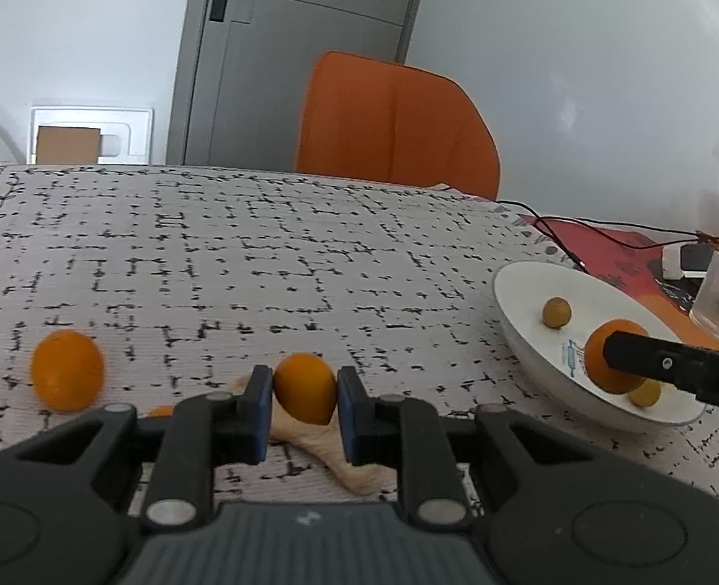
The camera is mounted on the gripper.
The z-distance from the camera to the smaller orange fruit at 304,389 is 13cm.
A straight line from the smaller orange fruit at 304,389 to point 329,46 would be 175cm long.
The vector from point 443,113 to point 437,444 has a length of 93cm.
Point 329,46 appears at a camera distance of 159cm.
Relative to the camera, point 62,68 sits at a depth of 122cm.
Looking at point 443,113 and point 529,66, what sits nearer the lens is point 443,113.
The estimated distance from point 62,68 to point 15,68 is 19cm.
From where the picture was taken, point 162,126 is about 150cm away.
